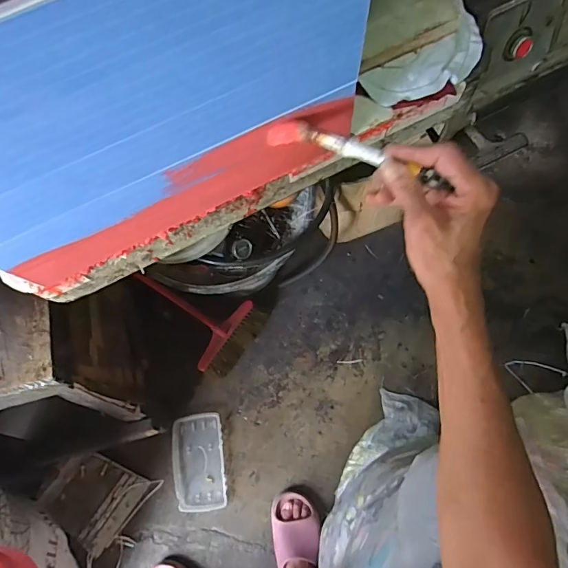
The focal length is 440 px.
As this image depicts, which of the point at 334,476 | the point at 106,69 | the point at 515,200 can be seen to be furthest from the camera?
the point at 515,200

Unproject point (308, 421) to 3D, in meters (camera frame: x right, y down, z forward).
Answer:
(0.070, 0.391, 1.263)

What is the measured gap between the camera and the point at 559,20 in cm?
59.4

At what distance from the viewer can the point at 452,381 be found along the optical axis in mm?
365

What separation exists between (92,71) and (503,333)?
133.9 centimetres

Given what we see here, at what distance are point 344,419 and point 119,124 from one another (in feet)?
3.666

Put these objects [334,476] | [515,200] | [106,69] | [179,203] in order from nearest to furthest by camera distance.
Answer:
[106,69]
[179,203]
[334,476]
[515,200]

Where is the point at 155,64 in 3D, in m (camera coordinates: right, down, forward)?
(-0.081, -0.138, 0.278)

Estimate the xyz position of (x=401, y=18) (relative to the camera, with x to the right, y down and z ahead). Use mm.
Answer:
(132, -298, 497)

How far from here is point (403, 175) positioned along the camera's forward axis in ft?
1.170

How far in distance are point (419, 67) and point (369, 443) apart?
1005mm

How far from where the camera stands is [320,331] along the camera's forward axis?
132.0 centimetres

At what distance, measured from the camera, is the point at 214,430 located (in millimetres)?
1266

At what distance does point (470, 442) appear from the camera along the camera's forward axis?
35.0 centimetres

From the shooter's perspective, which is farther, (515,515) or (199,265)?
(199,265)

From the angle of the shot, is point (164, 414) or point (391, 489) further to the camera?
point (164, 414)

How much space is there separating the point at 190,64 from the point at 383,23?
0.304 meters

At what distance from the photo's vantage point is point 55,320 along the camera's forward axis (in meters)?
0.673

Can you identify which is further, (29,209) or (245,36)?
(29,209)

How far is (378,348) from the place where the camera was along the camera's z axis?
4.282ft

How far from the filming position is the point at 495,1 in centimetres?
53.7

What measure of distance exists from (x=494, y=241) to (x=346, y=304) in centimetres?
50.2

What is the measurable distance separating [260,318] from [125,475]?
584 mm
